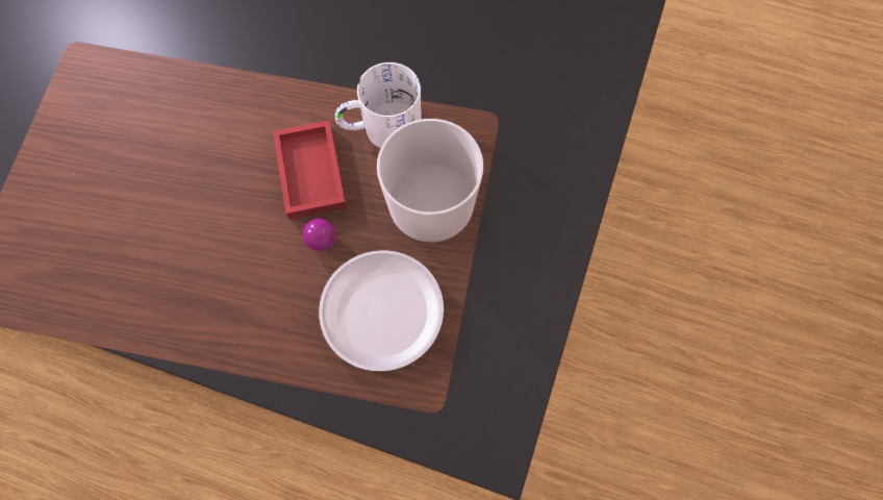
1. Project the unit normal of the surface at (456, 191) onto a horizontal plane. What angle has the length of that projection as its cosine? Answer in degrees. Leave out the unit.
90
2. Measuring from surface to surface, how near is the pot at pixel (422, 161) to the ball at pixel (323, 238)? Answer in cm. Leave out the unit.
7.7
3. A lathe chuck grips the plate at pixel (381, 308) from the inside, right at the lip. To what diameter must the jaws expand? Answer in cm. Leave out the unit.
15.1
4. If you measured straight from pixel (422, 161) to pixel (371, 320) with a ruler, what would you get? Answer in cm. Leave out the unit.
23.2
